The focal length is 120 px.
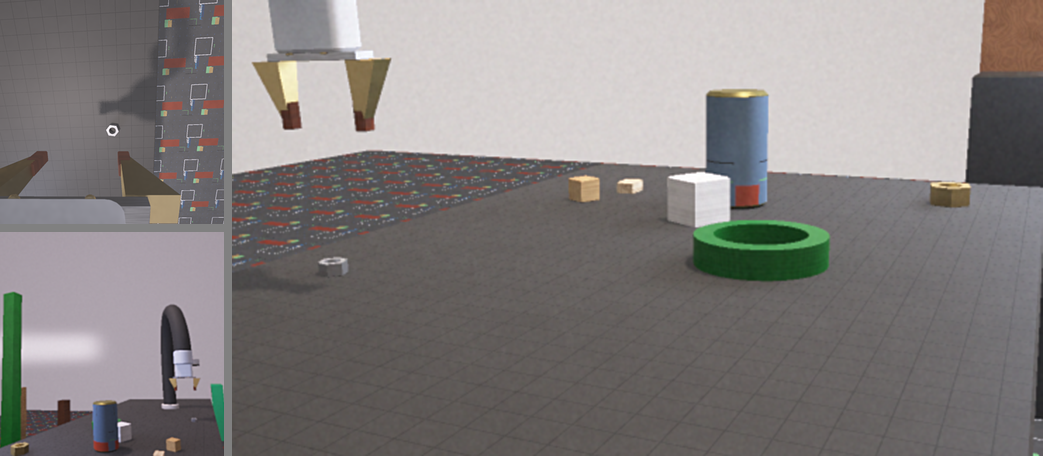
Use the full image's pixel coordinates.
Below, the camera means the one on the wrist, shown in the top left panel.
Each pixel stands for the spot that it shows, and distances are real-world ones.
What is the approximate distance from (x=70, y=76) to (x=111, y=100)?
7.9 centimetres

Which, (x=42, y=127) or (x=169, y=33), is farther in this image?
(x=169, y=33)

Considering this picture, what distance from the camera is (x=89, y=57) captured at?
0.657 ft

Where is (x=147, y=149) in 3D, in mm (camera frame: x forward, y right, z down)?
(234, 69, 73)

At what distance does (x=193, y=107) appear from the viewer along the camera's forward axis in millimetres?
881

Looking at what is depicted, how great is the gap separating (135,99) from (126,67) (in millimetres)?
56

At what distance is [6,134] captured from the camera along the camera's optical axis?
23.3cm

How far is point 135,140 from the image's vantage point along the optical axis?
0.755 ft

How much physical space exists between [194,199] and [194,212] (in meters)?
0.134

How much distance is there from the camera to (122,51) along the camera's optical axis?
19.7cm

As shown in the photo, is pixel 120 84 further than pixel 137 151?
No

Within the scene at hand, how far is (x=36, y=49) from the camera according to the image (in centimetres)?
20.0

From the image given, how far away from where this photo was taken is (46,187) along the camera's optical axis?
10.13 inches

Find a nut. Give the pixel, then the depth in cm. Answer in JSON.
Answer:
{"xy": [113, 133], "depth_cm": 22.1}

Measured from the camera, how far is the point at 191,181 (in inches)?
39.93

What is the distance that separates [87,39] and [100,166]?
231mm

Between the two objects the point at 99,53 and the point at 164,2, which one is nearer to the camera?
the point at 99,53

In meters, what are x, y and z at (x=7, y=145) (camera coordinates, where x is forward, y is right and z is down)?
(0.238, -0.205, 0.066)
